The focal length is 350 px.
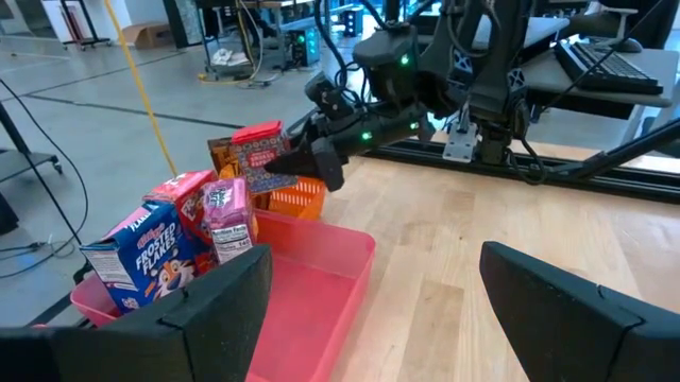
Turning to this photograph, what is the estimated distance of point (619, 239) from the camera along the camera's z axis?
0.46m

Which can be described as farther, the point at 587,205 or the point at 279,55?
the point at 279,55

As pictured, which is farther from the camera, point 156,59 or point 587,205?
point 156,59

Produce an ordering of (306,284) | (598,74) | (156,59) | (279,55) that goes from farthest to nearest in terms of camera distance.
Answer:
(156,59) > (279,55) > (598,74) > (306,284)

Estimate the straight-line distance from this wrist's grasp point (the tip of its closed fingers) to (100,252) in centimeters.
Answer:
28.1

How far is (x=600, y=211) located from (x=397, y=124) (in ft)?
1.17

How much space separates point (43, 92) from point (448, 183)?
503.4cm

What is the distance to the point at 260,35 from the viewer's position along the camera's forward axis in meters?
4.37

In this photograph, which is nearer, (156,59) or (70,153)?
(70,153)

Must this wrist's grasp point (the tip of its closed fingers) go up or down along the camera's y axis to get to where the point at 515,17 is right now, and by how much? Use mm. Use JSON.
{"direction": "up", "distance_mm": 260}

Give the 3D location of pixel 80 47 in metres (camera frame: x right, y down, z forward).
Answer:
(-4.154, -2.333, 5.381)

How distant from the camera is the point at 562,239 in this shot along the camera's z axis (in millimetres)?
466

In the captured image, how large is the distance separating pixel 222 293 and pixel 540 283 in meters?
0.07

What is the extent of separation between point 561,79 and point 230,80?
4128mm

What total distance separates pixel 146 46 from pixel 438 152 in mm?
6100

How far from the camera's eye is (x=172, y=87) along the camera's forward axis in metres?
4.07

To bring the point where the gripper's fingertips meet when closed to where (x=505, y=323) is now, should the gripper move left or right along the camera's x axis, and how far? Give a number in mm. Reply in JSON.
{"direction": "right", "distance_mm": 34}

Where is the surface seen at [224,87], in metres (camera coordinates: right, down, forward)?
(-1.403, -1.272, 4.072)

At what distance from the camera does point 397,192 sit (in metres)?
0.57

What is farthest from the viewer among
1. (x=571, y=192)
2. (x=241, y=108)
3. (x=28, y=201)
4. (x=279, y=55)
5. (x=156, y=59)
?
(x=156, y=59)

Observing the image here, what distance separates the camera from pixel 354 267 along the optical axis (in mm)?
411

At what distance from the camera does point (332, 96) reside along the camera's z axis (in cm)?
39.3

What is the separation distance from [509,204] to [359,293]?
1.055 feet

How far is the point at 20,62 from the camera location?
488.9 cm

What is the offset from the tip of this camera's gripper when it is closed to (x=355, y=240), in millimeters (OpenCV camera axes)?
(4, 34, 285)

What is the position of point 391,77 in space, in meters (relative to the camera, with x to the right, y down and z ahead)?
(0.053, -0.127, 0.373)

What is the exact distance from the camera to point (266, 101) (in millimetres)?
3586
